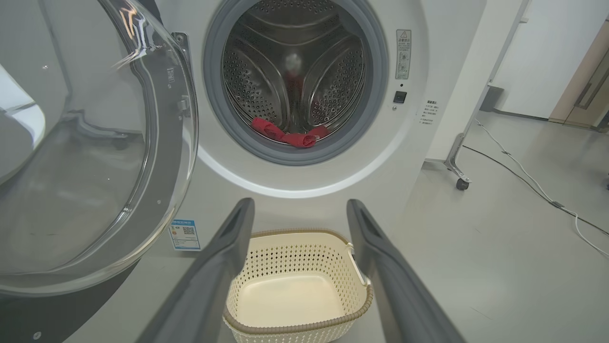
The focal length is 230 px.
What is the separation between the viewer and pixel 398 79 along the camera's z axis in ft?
1.356

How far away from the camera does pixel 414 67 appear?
1.323 feet

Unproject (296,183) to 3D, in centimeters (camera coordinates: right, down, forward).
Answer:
(-1.7, 3.4, 51.4)

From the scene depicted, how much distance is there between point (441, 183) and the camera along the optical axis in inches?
43.66

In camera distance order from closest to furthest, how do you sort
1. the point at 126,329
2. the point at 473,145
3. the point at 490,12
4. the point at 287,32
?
the point at 126,329
the point at 287,32
the point at 490,12
the point at 473,145

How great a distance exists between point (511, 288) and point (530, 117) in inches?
125.70

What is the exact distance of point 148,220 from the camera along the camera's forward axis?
0.918 feet

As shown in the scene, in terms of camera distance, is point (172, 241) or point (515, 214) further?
point (515, 214)

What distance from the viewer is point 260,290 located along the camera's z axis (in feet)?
1.760

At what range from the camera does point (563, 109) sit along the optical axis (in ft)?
8.695

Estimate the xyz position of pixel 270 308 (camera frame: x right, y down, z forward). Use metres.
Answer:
(-0.073, 0.307, 0.505)

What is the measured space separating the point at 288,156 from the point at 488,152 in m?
1.686

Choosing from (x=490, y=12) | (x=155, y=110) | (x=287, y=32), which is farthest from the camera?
(x=490, y=12)

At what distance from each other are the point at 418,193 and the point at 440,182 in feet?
0.681

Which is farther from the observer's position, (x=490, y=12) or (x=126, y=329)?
(x=490, y=12)

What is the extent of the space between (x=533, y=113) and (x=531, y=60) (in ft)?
2.172

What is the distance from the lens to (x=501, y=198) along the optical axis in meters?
1.050

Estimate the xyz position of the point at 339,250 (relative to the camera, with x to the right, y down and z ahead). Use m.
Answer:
(0.081, 0.189, 0.534)

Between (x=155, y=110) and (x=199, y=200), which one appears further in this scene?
(x=199, y=200)

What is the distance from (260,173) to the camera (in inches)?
19.60

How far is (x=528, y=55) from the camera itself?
242.6 centimetres

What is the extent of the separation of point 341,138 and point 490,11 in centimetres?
88.8

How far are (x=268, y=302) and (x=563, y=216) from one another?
1320mm
